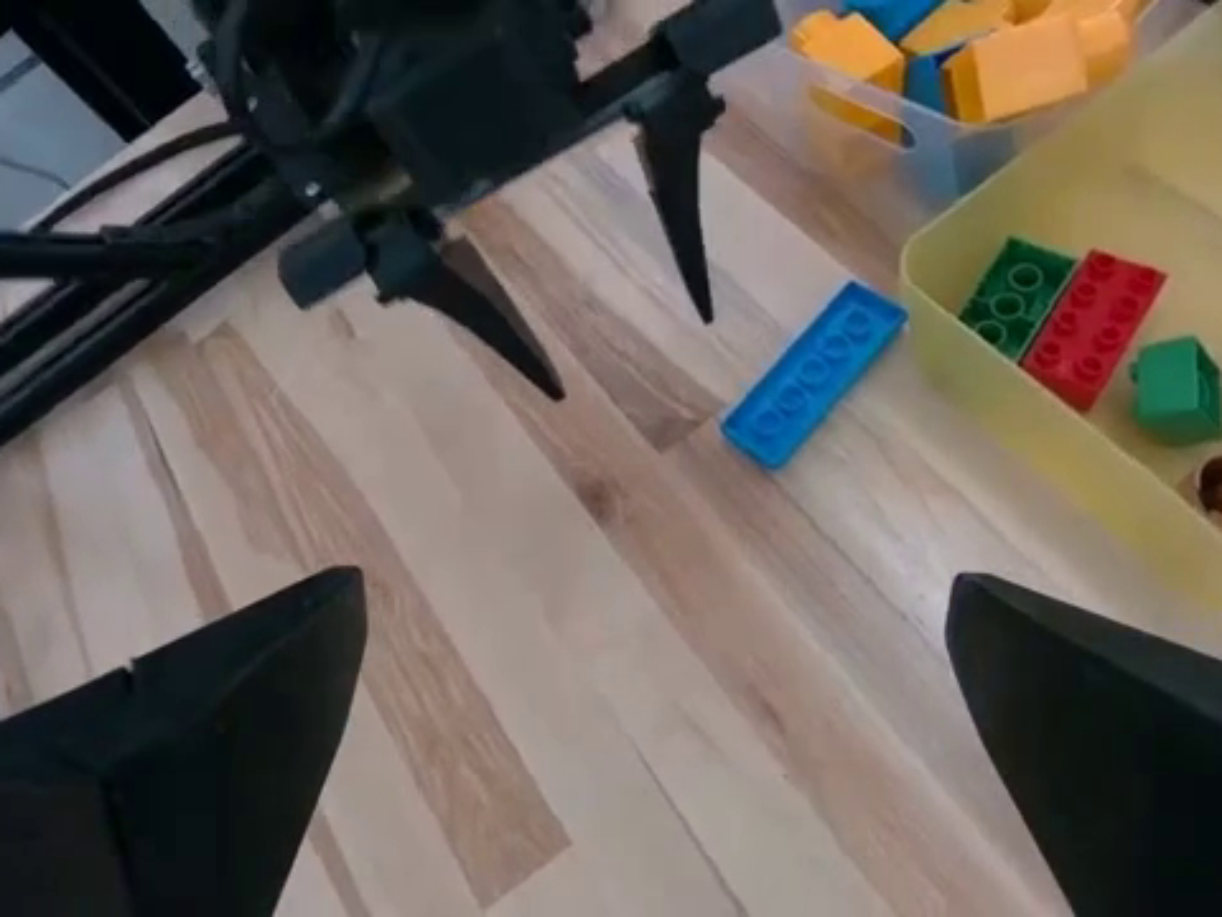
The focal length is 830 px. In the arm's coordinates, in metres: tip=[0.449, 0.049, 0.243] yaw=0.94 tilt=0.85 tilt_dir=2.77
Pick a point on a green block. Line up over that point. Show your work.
Green block: at (1022, 284)
Spot straight below the gripper: (798, 779)
Error right in the picture ≈ 0.121 m
Error up in the picture ≈ 0.200 m
Picture right, in the arm's axes = (cos(yaw), sin(yaw)) = (cos(0.94), sin(0.94)) = (0.590, 0.808)
Picture up, in the arm's axes = (-sin(yaw), cos(yaw)) = (-0.808, 0.590)
Move = error right · picture right + error up · picture up = 0.121 · (0.590, 0.808) + 0.200 · (-0.808, 0.590) = (-0.090, 0.216) m
Goal = tip + move = (0.449, 0.049) + (-0.090, 0.216) = (0.359, 0.265) m
Distance to move = √((-0.090)² + 0.216²) = 0.234 m
Lined up before moving (within 0.02 m)? 0.234 ≥ 0.02, so no
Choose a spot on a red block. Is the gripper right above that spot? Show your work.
Red block: at (1078, 347)
Spot straight below the gripper: (798, 779)
Error right in the picture ≈ 0.133 m
Error up in the picture ≈ 0.162 m
Picture right, in the arm's axes = (cos(yaw), sin(yaw)) = (cos(0.94), sin(0.94)) = (0.590, 0.808)
Picture up, in the arm's axes = (-sin(yaw), cos(yaw)) = (-0.808, 0.590)
Move = error right · picture right + error up · picture up = 0.133 · (0.590, 0.808) + 0.162 · (-0.808, 0.590) = (-0.052, 0.203) m
Goal = tip + move = (0.449, 0.049) + (-0.052, 0.203) = (0.397, 0.252) m
Distance to move = √((-0.052)² + 0.203²) = 0.210 m
Lined up (within 0.02 m)? 0.210 ≥ 0.02, so no
